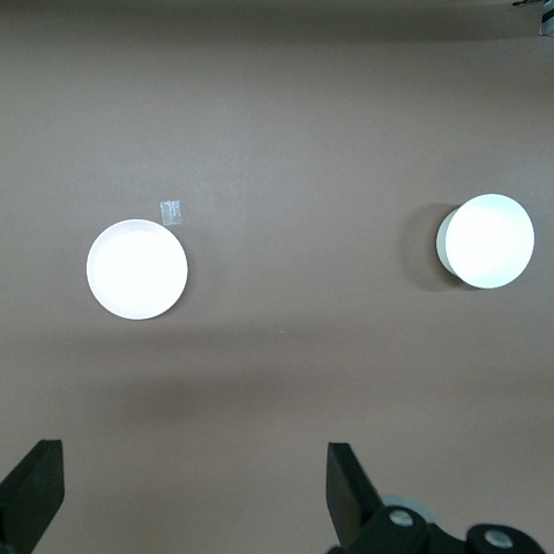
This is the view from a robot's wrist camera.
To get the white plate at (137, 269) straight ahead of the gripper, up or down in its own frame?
You'd move up.
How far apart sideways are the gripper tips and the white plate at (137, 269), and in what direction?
For the white plate at (137, 269): 10.1 centimeters left.
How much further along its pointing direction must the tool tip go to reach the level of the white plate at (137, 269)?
The white plate at (137, 269) is 40.8 centimeters ahead.
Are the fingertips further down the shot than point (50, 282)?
Yes.
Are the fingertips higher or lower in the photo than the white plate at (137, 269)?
The fingertips are lower in the photo.
